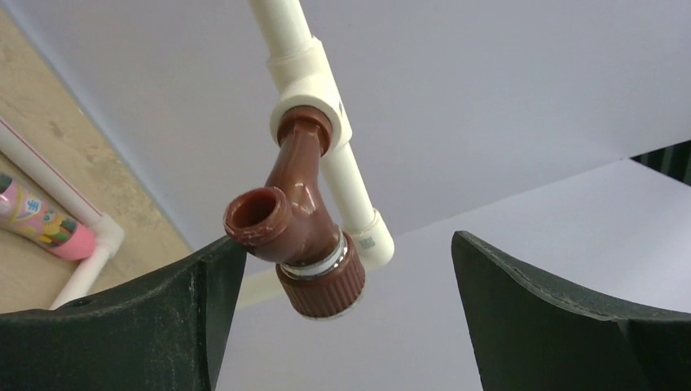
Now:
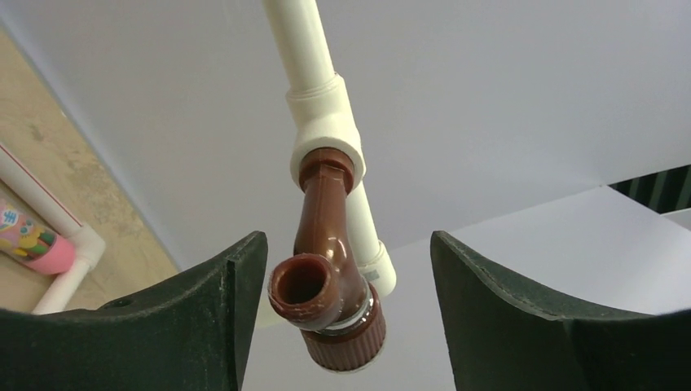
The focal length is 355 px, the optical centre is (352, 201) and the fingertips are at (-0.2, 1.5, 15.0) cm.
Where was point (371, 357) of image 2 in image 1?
[348, 303]
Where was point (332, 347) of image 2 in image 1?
[307, 291]
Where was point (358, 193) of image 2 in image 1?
[347, 160]
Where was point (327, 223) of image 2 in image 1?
[295, 171]
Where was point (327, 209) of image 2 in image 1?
[297, 159]
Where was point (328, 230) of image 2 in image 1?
[296, 177]
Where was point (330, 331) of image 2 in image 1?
[305, 277]
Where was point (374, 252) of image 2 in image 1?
[368, 220]
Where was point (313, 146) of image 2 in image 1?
[290, 105]
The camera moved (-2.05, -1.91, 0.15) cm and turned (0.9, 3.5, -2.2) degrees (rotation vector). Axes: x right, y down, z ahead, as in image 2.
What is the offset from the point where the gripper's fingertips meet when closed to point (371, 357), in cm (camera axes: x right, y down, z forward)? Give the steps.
Same point in image 1: (348, 303)
Lens distortion: small
With the camera's turn undone = (348, 303) rotated by (-0.9, -3.5, 2.2) degrees = (322, 309)
Parallax in x = 322 − 371 = -49 px
Pixels from centre = 322 − 352 = -30 px
Depth = (focal length × move right − pixels from centre × move ahead) / parallax = (355 × (-2.05) − (-30) × 0.15) / (-49) = (-727.75 − (-4.5)) / (-49) = -723.25 / (-49) = 14.8 cm
Right of the camera = (x − centre x) × depth / focal length = (371 − 352) × 14.8 / 355 = 0.8 cm
Down from the camera = (y − centre y) × depth / focal length = (357 − 201) × 14.8 / 355 = 6.5 cm
From the fingertips = (right, down, depth) − fingertips = (0.8, 6.5, 14.8) − (-0.2, 1.5, 15.0) = (1.0, 5.0, -0.2) cm
Would closing now pinch that exact spot? no
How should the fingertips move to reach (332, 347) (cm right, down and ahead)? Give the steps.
Same point in image 1: (307, 291)
Lens distortion: small
With the camera's turn undone = (307, 291) rotated by (-0.9, -3.5, 2.2) degrees = (281, 296)
Parallax in x = 281 − 332 = -51 px
Pixels from centre = 281 − 352 = -71 px
Depth = (focal length × move right − pixels from centre × move ahead) / parallax = (355 × (-2.05) − (-71) × 0.15) / (-51) = (-727.75 − (-10.65)) / (-51) = -717.1 / (-51) = 14.1 cm
Right of the camera = (x − centre x) × depth / focal length = (332 − 352) × 14.1 / 355 = -0.8 cm
Down from the camera = (y − centre y) × depth / focal length = (347 − 201) × 14.1 / 355 = 5.8 cm
From the fingertips = (right, down, depth) − fingertips = (-0.8, 5.8, 14.1) − (-0.2, 1.5, 15.0) = (-0.6, 4.3, -0.9) cm
Would closing now pinch that exact spot? no
